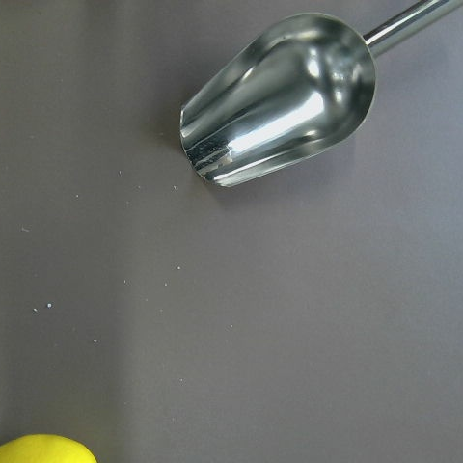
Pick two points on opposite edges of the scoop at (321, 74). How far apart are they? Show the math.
Real size ≈ 9.4 cm
Edges: (277, 22), (362, 122)
Size in pixels = √((362 − 277)² + (122 − 22)²) = 131 px
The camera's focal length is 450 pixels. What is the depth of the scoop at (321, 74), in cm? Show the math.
Distance from the camera = focal length × real size / size in pixels = 450 × 9.4 / 131 = 32.3 cm
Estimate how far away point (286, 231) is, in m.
0.36
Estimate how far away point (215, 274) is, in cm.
35.1
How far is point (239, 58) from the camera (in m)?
0.32
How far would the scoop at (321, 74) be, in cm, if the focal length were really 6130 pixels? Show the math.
Distance from the camera = focal length × real size / size in pixels = 6130 × 9.4 / 131 = 439.9 cm
